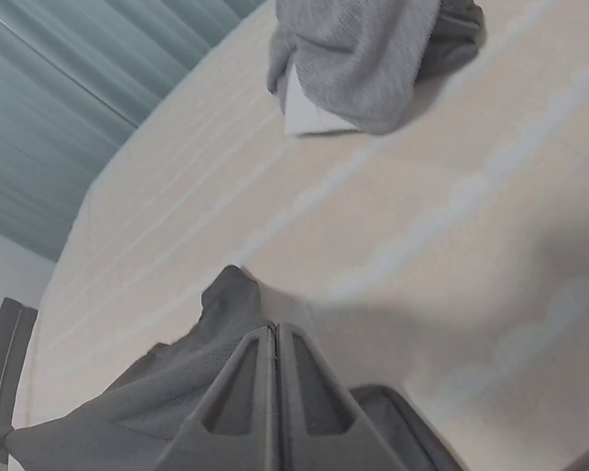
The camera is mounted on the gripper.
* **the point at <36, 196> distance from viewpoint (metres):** 1.46
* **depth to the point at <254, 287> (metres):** 0.20
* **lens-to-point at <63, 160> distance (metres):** 1.31
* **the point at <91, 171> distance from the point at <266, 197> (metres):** 1.73
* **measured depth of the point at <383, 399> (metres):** 0.12
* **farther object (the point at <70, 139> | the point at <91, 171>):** point at <91, 171>
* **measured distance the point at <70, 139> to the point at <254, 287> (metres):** 1.72
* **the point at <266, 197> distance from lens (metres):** 0.24
